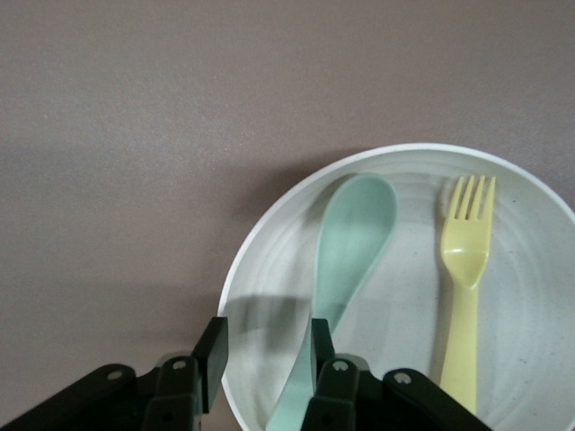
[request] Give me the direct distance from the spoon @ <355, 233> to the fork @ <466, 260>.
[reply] Best guess: 6.6 cm.
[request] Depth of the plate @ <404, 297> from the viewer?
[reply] I'd say 19.6 cm.
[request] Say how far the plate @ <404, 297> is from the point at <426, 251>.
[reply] It's about 2.9 cm.
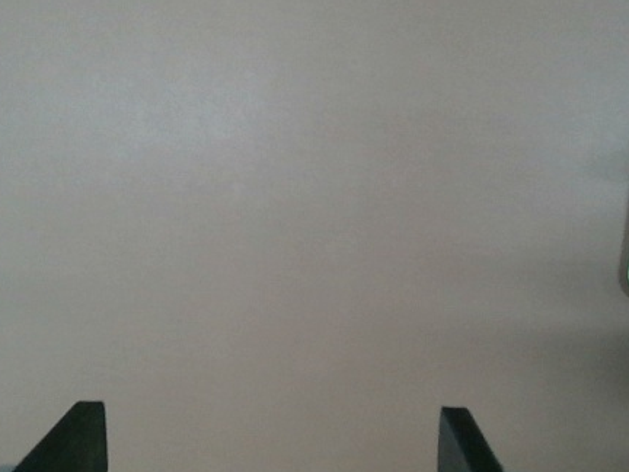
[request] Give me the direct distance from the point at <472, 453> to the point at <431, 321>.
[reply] Best guess: 53.2 cm.
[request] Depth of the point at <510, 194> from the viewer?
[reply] I'd say 62.5 cm.
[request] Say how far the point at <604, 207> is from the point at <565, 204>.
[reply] It's about 4.2 cm.
